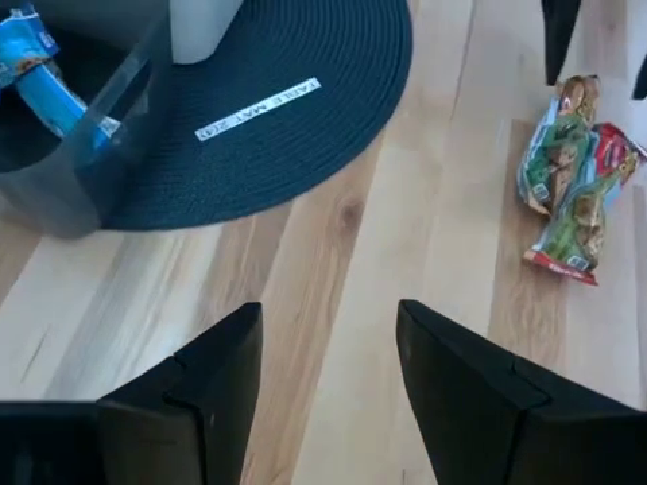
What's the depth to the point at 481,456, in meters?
Depth: 0.070m.

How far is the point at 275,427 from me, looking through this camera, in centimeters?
22.0cm or so.

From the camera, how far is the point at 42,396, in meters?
0.207m.

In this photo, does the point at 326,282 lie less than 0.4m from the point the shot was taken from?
Yes

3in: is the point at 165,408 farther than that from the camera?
No

